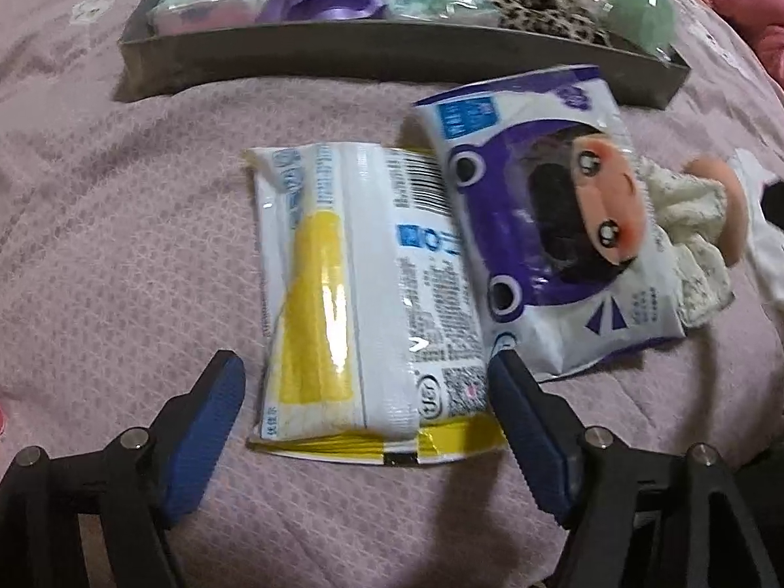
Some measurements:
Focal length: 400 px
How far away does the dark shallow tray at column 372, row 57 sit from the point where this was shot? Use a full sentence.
The distance from the camera to the dark shallow tray at column 372, row 57 is 15.2 centimetres.

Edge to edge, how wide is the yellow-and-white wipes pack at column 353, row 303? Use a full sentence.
In reality, the yellow-and-white wipes pack at column 353, row 303 is 6.4 centimetres wide.

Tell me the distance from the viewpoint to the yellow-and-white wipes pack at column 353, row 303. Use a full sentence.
The z-distance from the camera to the yellow-and-white wipes pack at column 353, row 303 is 11.0 centimetres.

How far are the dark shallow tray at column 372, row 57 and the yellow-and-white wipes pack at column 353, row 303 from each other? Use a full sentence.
The dark shallow tray at column 372, row 57 and the yellow-and-white wipes pack at column 353, row 303 are 10.3 centimetres apart.

